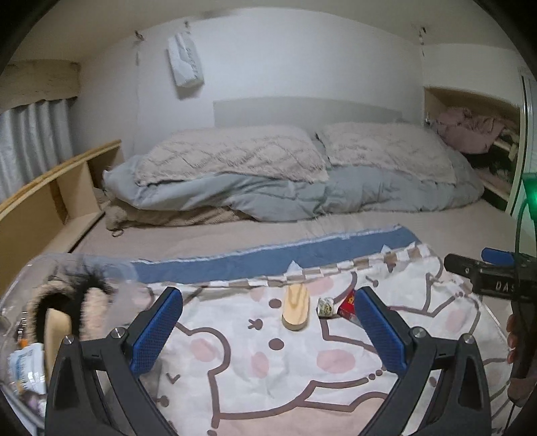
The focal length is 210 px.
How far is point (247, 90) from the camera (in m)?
0.852
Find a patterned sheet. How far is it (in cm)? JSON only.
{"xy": [235, 373], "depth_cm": 25.7}
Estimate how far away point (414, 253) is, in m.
0.406
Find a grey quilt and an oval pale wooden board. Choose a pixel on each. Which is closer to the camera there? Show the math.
Grey quilt: at (351, 188), depth ≈ 64.0 cm
Oval pale wooden board: at (295, 314), depth ≈ 32.7 cm
Depths: 32.7 < 64.0
Closer: oval pale wooden board
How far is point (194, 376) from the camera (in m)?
0.250
